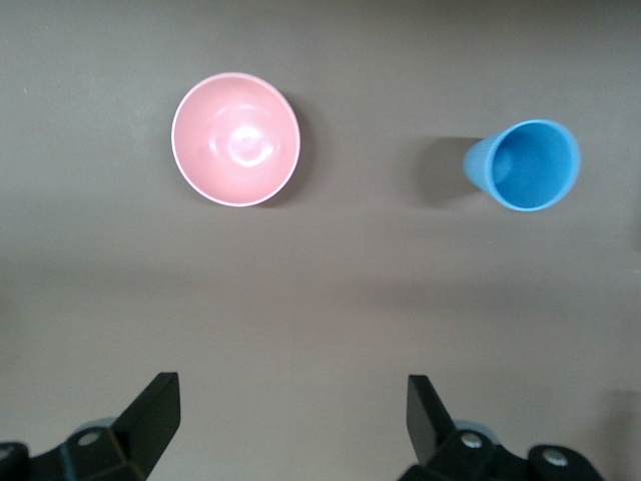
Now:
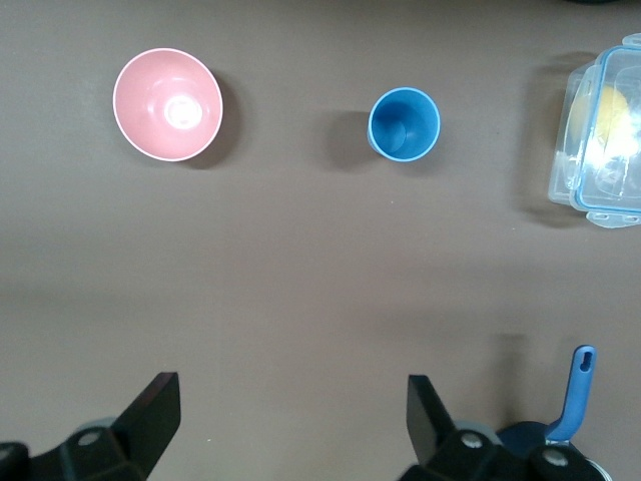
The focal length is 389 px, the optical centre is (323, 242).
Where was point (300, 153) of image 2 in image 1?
[385, 188]
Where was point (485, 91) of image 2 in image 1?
[615, 108]
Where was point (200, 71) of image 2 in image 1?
[273, 99]
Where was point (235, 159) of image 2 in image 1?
[309, 196]
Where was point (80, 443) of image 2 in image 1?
on the gripper
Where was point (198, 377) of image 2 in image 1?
[265, 430]
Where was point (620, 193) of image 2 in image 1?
out of view
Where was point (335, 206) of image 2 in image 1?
[423, 248]
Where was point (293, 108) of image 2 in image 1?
[378, 135]
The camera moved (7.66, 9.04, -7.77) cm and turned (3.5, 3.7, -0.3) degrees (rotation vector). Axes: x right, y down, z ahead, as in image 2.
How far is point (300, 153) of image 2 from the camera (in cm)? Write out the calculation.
Same point in image 1: (385, 188)
Lens distortion: small
Corrected for the turn = (385, 188) rotated by (-3.5, -3.7, 0.3) degrees = (359, 213)
Parallax in y = 213 - 153 = 60 px
Pixels from centre = 213 - 242 = -29 px
Depth = (focal length * move down - pixels from centre * move ahead) / parallax = (389 * 9.04 - (-29) * (-7.77)) / 60 = (3516.56 - 225.33) / 60 = 3291.23 / 60 = 54.9 cm
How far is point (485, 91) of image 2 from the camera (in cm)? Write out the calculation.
Same point in image 1: (615, 108)
Lens distortion: small
Corrected for the turn = (615, 108) rotated by (-3.5, -3.7, 0.3) degrees = (573, 141)
Parallax in x = 573 - 485 = 88 px
Pixels from centre = 573 - 323 = 250 px
Depth = (focal length * move right - pixels from centre * move ahead) / parallax = (389 * 7.66 - 250 * (-7.77)) / 88 = (2979.74 - (-1942.5)) / 88 = 4922.24 / 88 = 55.9 cm
